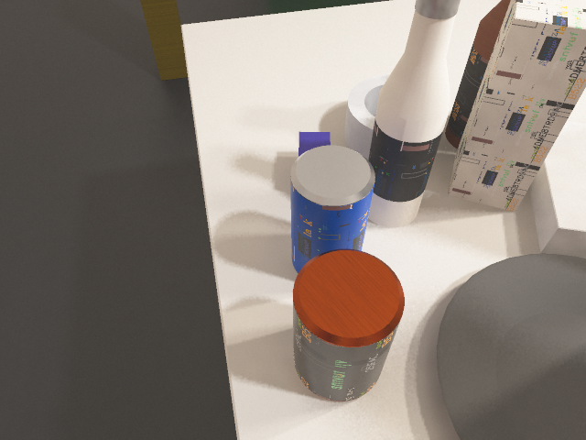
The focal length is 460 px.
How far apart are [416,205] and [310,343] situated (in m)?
0.216

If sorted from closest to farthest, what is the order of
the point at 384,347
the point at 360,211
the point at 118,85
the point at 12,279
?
the point at 384,347, the point at 360,211, the point at 12,279, the point at 118,85

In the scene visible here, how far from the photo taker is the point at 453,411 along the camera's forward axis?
0.342 metres

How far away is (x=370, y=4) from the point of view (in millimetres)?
781

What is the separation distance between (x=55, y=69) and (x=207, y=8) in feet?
2.273

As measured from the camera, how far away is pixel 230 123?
23.05 inches

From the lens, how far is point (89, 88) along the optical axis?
1661 millimetres

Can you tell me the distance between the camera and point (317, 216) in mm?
354

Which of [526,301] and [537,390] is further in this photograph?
[526,301]

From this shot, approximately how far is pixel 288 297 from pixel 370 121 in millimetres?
218

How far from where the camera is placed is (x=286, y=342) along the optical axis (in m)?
0.399

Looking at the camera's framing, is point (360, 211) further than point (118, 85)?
No

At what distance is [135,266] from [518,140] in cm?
98.6

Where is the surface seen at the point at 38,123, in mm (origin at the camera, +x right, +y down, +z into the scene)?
(-845, -321, 1539)

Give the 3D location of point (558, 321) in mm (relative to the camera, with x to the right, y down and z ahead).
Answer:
(233, 89, 405)

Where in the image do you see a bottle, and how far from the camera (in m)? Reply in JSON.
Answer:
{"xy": [412, 115], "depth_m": 0.370}

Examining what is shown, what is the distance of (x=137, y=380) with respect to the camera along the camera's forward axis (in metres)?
0.992

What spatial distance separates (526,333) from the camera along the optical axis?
1.308 feet
